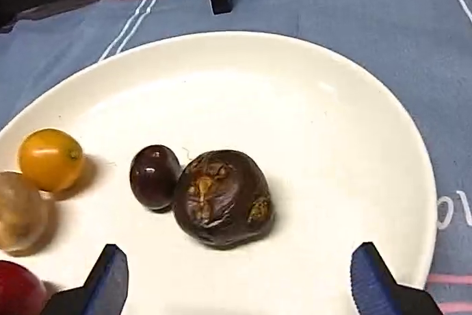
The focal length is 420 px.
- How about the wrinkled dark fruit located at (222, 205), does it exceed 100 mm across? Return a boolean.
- false
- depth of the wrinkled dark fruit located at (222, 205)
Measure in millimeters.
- 177 mm
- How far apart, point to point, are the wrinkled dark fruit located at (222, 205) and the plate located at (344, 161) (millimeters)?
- 64 mm
